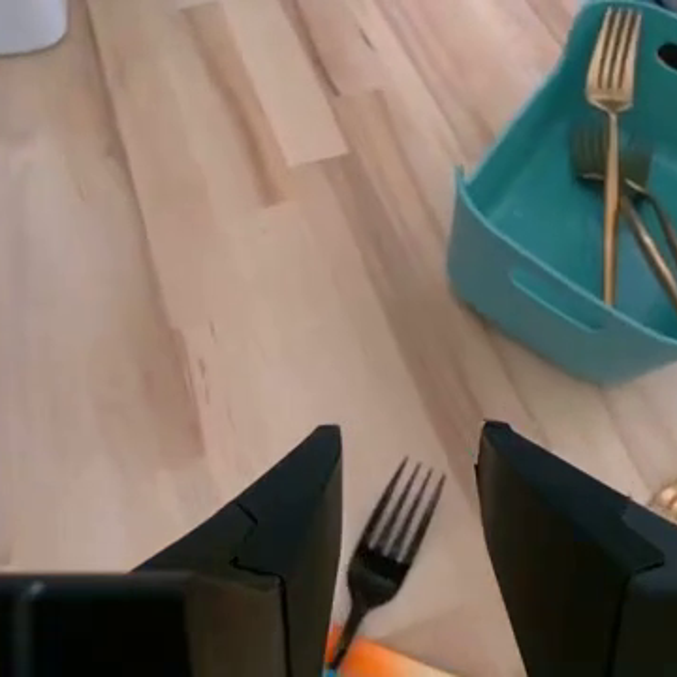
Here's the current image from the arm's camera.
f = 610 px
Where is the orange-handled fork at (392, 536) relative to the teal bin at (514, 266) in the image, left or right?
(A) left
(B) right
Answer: A
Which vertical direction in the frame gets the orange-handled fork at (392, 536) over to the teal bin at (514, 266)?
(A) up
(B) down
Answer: A
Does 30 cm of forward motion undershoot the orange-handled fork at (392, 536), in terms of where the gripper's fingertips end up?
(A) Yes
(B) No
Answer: B
